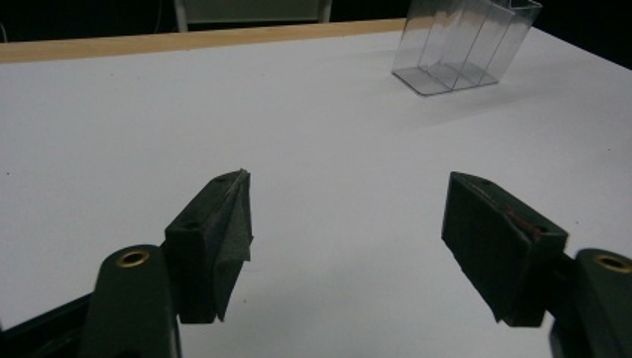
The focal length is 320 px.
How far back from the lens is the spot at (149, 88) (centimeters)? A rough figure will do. 29cm.
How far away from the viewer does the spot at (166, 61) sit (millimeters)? 328mm.
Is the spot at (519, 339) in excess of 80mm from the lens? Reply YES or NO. YES.
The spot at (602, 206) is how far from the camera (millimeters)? 252mm.
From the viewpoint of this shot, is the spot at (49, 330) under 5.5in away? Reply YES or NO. YES.
